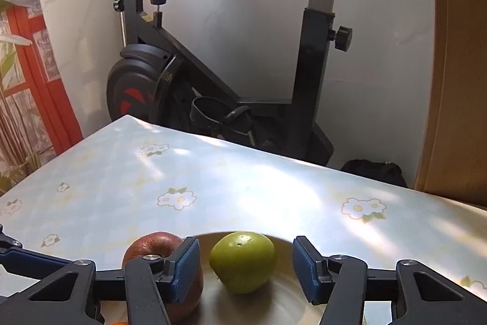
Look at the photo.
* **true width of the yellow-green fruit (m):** 0.044
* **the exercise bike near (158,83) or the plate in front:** plate
